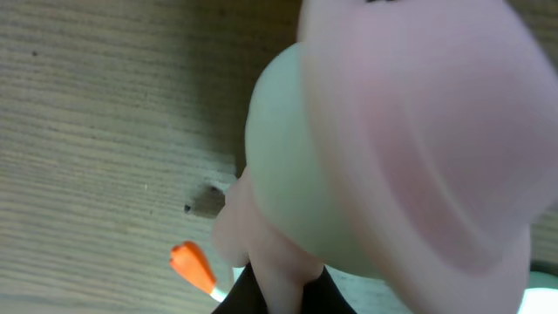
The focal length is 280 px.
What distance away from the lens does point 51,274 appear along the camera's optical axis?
0.142 metres

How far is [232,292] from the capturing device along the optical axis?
6.4 centimetres

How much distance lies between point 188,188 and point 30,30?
69 mm

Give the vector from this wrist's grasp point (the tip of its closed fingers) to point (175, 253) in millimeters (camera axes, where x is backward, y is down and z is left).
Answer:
(-26, 8, 45)

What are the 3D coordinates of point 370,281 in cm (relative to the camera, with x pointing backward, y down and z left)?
(-12.7, 5.6, -4.0)

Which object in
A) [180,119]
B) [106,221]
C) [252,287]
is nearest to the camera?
[252,287]

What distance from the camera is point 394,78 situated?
6.8cm

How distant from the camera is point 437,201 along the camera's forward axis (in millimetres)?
72

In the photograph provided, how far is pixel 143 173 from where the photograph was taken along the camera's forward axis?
107 mm

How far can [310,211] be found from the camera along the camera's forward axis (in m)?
0.073

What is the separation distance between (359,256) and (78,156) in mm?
106

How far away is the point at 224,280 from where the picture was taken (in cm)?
13.0

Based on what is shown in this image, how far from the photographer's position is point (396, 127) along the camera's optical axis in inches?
2.70

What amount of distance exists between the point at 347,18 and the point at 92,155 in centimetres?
10.0

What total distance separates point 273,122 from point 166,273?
101 millimetres

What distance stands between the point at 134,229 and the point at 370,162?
10.5 centimetres

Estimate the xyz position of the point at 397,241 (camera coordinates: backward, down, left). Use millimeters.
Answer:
(-69, 20, -28)

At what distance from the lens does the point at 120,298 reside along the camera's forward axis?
5.77 inches

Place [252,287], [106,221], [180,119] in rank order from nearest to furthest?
[252,287] → [180,119] → [106,221]

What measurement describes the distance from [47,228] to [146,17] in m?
0.109

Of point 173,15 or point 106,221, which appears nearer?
point 173,15

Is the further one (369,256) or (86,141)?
(86,141)

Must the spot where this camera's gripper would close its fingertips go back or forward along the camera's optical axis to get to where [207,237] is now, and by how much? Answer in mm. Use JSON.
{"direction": "forward", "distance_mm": 24}

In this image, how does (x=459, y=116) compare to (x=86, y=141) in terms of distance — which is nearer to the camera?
(x=459, y=116)

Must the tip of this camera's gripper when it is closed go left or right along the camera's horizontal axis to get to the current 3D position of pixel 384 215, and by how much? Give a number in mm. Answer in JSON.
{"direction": "right", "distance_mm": 26}

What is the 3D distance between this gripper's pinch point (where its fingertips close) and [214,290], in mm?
50

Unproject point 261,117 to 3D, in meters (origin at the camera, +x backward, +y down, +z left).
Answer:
(-0.078, -0.011, 0.005)
